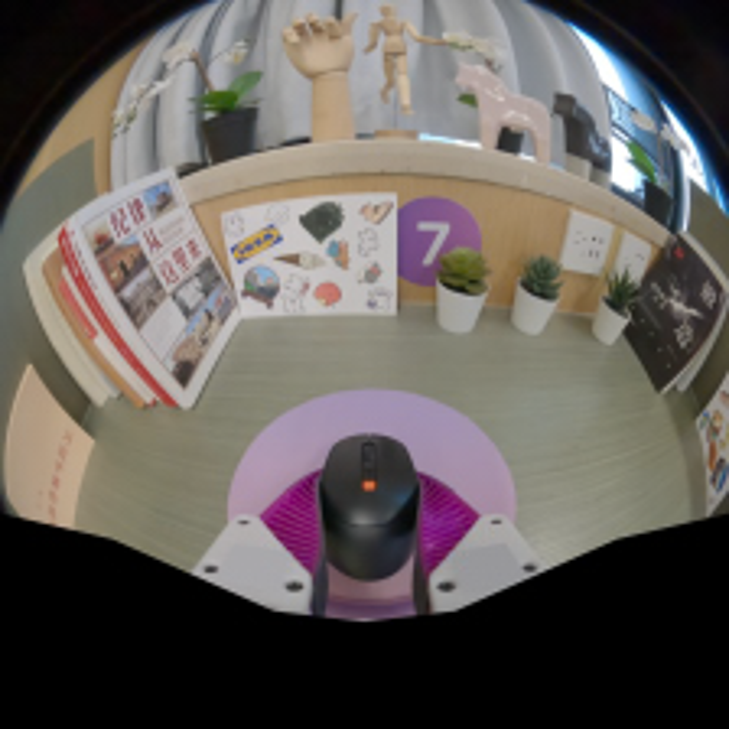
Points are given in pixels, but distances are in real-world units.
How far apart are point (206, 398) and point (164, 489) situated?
0.115 meters

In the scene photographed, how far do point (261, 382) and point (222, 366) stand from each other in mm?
65

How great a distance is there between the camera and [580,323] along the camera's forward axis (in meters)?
0.344

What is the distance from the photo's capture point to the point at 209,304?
0.308 meters

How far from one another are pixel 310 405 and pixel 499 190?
1.030ft

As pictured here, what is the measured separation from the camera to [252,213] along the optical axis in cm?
28.4

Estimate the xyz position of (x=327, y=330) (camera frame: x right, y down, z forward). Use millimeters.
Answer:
(-46, -41, 344)

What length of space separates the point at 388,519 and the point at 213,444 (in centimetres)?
20.5

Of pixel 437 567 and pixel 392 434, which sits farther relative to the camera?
pixel 392 434

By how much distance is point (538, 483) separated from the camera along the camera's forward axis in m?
0.198

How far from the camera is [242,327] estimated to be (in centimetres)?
36.0

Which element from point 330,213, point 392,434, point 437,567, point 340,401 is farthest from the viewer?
point 330,213

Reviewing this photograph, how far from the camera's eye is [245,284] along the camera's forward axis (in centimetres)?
34.2

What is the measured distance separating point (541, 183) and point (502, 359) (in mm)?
224

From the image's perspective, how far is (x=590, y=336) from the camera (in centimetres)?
32.3

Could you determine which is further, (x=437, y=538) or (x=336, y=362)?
(x=336, y=362)

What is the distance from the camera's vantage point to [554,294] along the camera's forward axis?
286 mm

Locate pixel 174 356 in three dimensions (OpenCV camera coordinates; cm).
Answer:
(-19.8, -0.7, 24.7)

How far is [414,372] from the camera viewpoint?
0.293m

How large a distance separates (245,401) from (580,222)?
1.519 ft

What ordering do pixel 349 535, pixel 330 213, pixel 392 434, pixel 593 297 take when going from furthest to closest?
pixel 593 297 > pixel 330 213 > pixel 392 434 > pixel 349 535

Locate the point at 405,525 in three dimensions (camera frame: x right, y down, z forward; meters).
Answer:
(0.019, 0.075, 0.116)
